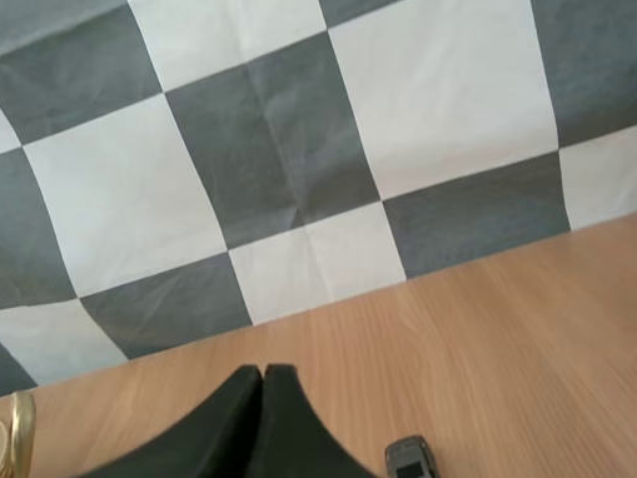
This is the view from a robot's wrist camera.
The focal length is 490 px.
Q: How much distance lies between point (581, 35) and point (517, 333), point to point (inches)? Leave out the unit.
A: 9.3
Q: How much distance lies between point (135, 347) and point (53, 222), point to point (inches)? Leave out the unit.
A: 5.9
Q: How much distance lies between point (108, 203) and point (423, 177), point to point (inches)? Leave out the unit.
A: 11.7
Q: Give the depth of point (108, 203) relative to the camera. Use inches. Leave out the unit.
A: 18.4
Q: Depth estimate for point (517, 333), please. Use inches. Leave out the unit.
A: 13.6
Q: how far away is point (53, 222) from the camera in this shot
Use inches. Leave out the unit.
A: 18.7
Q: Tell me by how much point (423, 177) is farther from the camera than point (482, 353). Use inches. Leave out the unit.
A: 3.8
